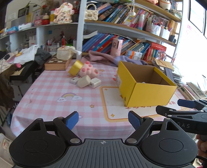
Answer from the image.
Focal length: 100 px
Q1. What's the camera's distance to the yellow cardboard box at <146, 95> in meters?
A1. 0.354

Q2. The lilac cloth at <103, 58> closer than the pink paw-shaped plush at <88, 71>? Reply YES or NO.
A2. NO

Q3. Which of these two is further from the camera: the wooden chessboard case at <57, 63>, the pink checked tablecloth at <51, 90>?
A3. wooden chessboard case

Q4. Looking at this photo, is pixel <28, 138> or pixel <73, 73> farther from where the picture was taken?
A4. pixel <73, 73>

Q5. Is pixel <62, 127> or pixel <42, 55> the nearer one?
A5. pixel <62, 127>

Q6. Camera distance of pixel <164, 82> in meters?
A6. 0.441

